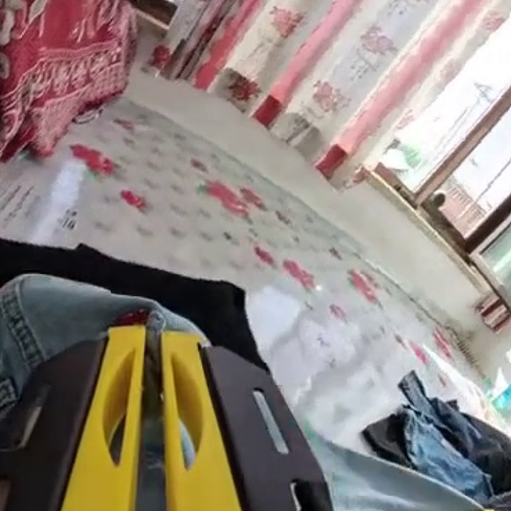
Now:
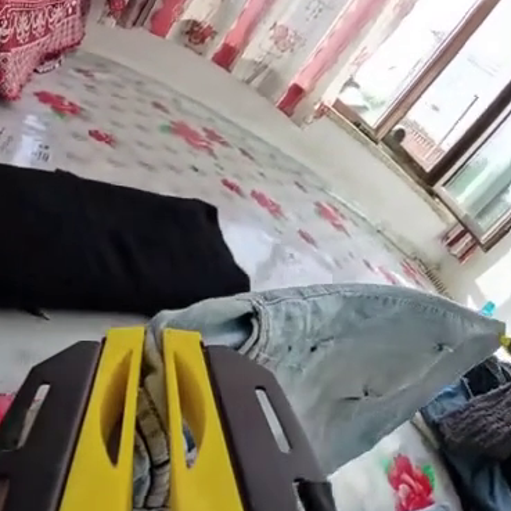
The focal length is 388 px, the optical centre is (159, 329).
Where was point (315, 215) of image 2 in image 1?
[347, 285]
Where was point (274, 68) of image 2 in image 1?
[316, 127]
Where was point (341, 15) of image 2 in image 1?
[387, 75]
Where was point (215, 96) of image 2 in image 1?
[255, 153]
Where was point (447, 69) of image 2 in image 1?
[491, 133]
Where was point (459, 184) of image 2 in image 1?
[496, 253]
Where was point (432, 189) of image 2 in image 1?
[469, 256]
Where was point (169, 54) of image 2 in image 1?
[212, 108]
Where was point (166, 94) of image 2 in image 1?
[207, 150]
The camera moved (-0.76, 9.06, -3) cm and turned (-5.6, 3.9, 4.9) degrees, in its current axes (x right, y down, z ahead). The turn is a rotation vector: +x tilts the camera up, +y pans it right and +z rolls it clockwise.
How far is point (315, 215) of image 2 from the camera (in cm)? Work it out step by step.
In image 1: (347, 285)
Lens distortion: too large to triangulate
Depth by eye ≈ 139.8 cm
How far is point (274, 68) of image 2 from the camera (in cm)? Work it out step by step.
In image 1: (316, 127)
Lens distortion: too large to triangulate
Depth by eye ≈ 138.9 cm
